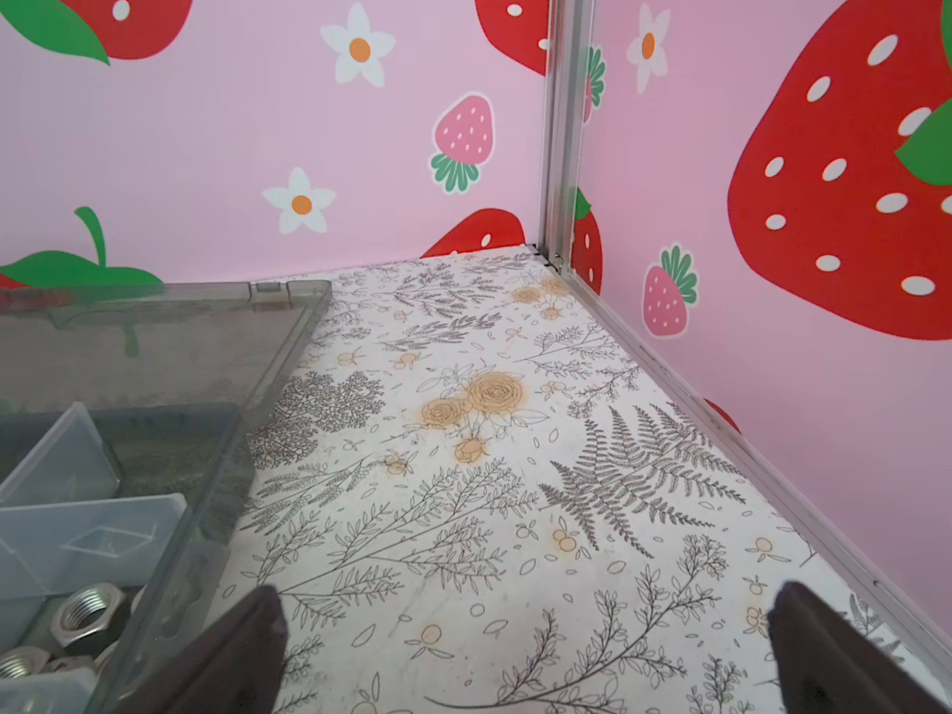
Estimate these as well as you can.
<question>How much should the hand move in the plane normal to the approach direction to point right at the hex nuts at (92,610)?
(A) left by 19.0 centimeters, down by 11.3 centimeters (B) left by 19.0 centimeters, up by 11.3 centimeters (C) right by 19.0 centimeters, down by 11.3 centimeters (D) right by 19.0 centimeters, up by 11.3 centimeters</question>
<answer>A</answer>
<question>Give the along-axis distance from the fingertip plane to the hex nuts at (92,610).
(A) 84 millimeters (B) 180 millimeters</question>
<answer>A</answer>
